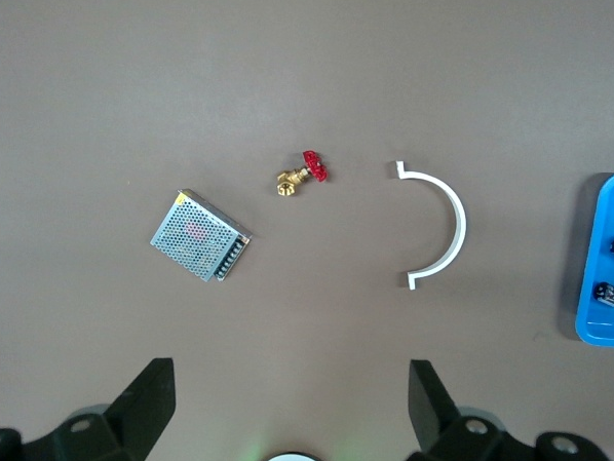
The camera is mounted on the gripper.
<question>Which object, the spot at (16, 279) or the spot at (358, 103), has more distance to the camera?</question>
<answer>spot at (16, 279)</answer>
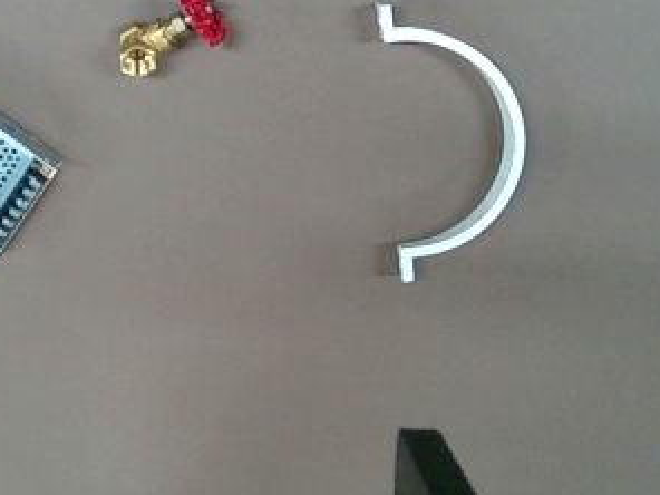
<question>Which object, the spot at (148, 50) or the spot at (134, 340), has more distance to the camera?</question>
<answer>spot at (134, 340)</answer>
